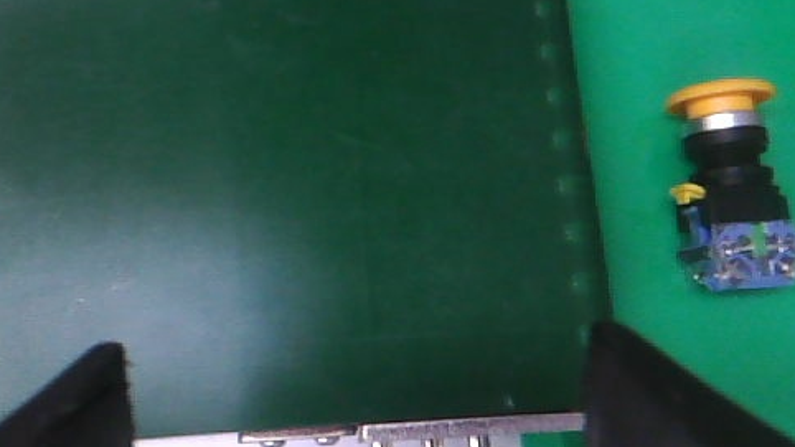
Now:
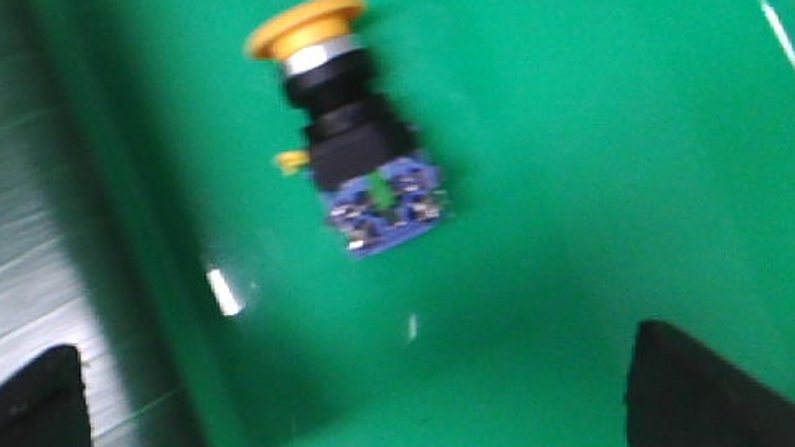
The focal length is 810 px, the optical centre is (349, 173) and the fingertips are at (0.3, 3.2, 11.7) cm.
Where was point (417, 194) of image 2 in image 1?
[785, 255]
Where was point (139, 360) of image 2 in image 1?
[595, 290]
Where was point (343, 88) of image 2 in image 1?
[740, 153]
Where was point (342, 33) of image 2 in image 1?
[751, 110]
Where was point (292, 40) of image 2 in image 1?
[709, 104]
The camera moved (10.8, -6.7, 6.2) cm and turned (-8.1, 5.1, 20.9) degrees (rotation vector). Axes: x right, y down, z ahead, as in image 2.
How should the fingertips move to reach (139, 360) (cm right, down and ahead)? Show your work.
Same point in image 1: (595, 290)
Lens distortion: small
Without the rotation = (595, 290) rotated by (8.1, -5.1, -20.9) degrees = (523, 96)
Shift in x = 523 - 139 = 384 px
Pixels from centre = 523 - 349 = 174 px
Depth = (focal length · move right - pixels from centre · move ahead) / shift = (810 · 10.8 - 174 · 6.2) / 384 = (8748 - 1078.8) / 384 = 7669.2 / 384 = 20.0 cm
Right of the camera = (x - centre x) · depth / focal length = (139 - 349) · 20.0 / 810 = -5.2 cm
Down from the camera = (y - centre y) · depth / focal length = (360 - 173) · 20.0 / 810 = 4.6 cm
From the fingertips = (right, down, depth) - fingertips = (-5.2, 4.6, 20.0) - (0.3, 3.2, 11.7) = (-5.5, 1.4, 8.3) cm
If I closed now, would that point be between the fingertips? no
